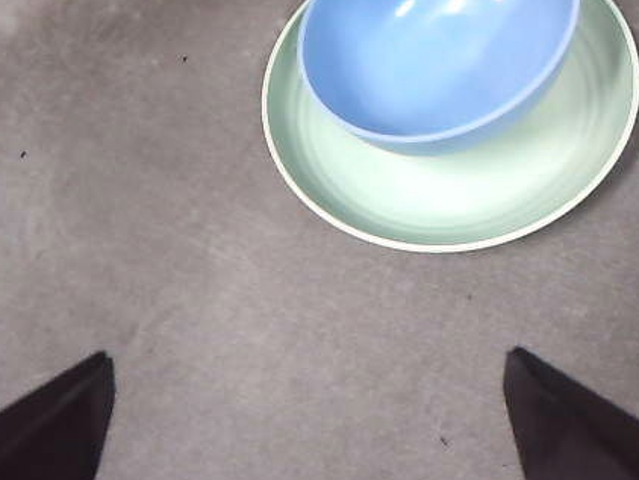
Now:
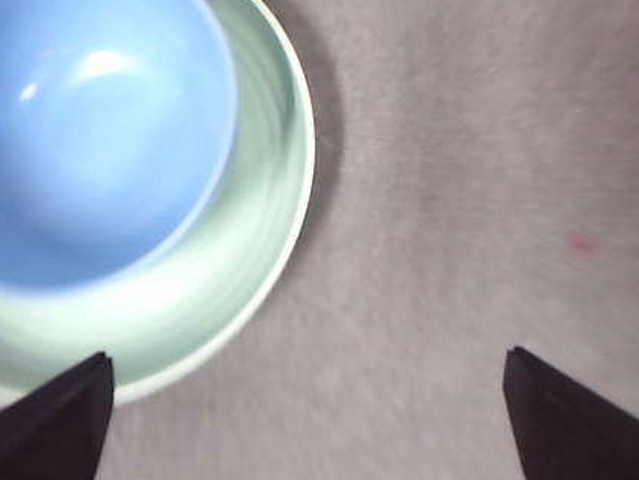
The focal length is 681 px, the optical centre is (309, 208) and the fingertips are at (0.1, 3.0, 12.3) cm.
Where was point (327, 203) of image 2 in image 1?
[617, 183]
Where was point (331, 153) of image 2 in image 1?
[632, 149]
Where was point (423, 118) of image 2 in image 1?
out of view
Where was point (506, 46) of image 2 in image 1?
out of view
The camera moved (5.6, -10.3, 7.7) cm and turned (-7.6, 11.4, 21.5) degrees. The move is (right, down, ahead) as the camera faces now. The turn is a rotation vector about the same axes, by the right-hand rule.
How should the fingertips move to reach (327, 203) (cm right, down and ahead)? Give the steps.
In image 1: (617, 183)
Lens distortion: small
Without the rotation = (617, 183) rotated by (7.6, -11.4, -21.5) degrees = (428, 15)
Parallax in y = 15 - 203 = -188 px
Pixels from centre = 15 - 208 = -193 px
Depth = (focal length * move down - pixels from centre * move ahead) / parallax = (681 * (-10.3) - (-193) * 7.7) / (-188) = (-7014.3 - (-1486.1)) / (-188) = -5528.2 / (-188) = 29.4 cm
Right of the camera = (x - centre x) * depth / focal length = (327 - 309) * 29.4 / 681 = 0.8 cm
Down from the camera = (y - centre y) * depth / focal length = (203 - 208) * 29.4 / 681 = -0.2 cm
From the fingertips = (right, down, depth) - fingertips = (0.8, -0.2, 29.4) - (0.1, 3.0, 12.3) = (0.7, -3.2, 17.1) cm
Between the fingers? no
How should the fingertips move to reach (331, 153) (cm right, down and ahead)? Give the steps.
In image 1: (632, 149)
Lens distortion: small
Without the rotation = (632, 149) rotated by (7.6, -11.4, -21.5) degrees = (430, -22)
Parallax in y = -22 - 153 = -175 px
Pixels from centre = -22 - 208 = -230 px
Depth = (focal length * move down - pixels from centre * move ahead) / parallax = (681 * (-10.3) - (-230) * 7.7) / (-175) = (-7014.3 - (-1771)) / (-175) = -5243.3 / (-175) = 30.0 cm
Right of the camera = (x - centre x) * depth / focal length = (331 - 309) * 30.0 / 681 = 1.0 cm
Down from the camera = (y - centre y) * depth / focal length = (153 - 208) * 30.0 / 681 = -2.4 cm
From the fingertips = (right, down, depth) - fingertips = (1.0, -2.4, 30.0) - (0.1, 3.0, 12.3) = (0.9, -5.4, 17.7) cm
Between the fingers? no
